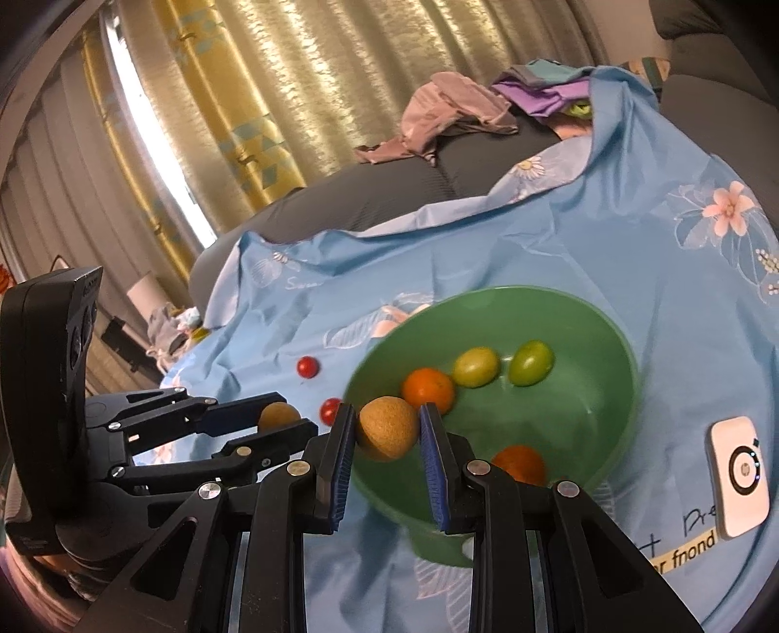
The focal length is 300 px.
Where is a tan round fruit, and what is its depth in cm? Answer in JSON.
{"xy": [388, 427], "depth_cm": 10.8}
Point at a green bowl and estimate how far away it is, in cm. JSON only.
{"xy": [577, 416], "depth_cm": 19.3}
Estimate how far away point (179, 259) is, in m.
1.077
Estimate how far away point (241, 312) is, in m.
0.654
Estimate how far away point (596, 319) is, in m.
0.176
